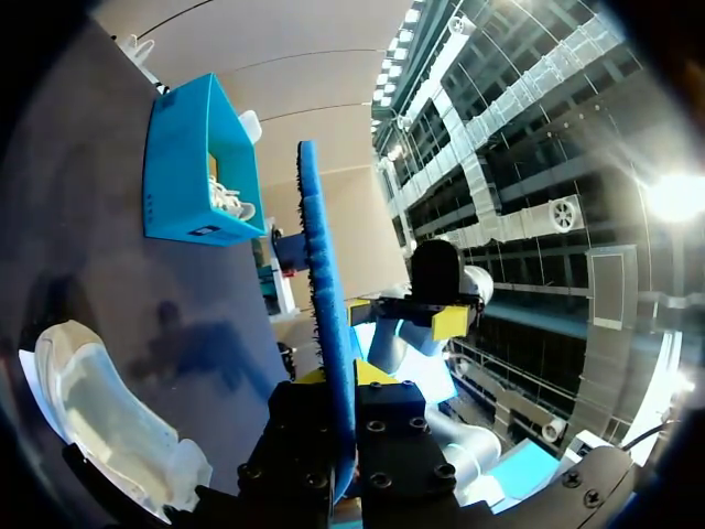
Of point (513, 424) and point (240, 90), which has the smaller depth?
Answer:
Point (240, 90)
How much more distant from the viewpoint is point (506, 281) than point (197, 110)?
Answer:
4.39 metres
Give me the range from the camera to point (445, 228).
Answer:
6.04 metres
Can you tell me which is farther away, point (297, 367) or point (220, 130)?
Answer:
Point (297, 367)
